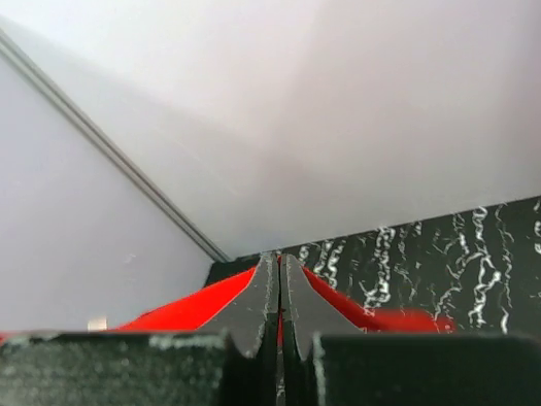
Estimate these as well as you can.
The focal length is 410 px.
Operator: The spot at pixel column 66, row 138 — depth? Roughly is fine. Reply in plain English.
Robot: From where the picture was taken, the spot at pixel column 66, row 138 is about 98 cm away.
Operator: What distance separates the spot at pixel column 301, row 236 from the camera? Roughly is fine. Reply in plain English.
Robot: The estimated depth of the spot at pixel column 301, row 236 from the camera is 110 cm.
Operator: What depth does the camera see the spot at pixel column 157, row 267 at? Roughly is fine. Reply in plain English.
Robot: The estimated depth of the spot at pixel column 157, row 267 from the camera is 110 cm.
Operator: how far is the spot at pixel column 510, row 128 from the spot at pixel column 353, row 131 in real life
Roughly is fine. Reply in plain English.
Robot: The vector from the spot at pixel column 353, row 131 to the spot at pixel column 510, row 128 has a length of 28 cm.
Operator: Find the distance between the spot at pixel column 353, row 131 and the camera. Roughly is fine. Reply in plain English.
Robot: The spot at pixel column 353, row 131 is at a depth of 80 cm.
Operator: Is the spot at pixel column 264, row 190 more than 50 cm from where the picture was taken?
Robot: yes
